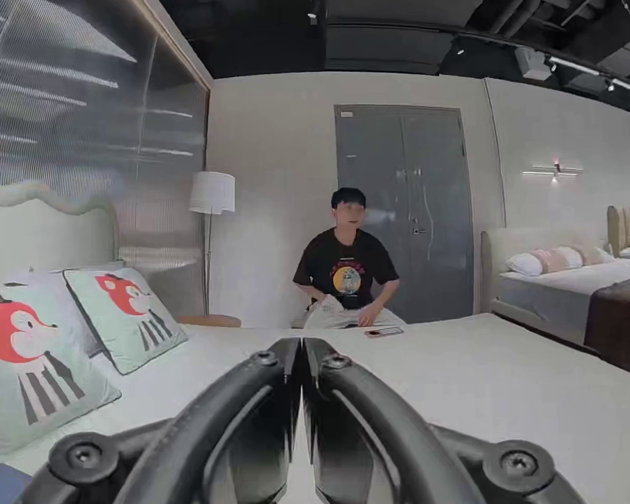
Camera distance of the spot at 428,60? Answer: Approx. 257.6 centimeters.
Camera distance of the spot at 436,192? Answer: Approx. 289.5 centimeters.
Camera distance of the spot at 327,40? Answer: Approx. 232.5 centimeters.
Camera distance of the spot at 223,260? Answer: Approx. 283.7 centimeters.
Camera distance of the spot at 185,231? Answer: Approx. 245.5 centimeters.
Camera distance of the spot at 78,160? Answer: Approx. 110.7 centimeters.
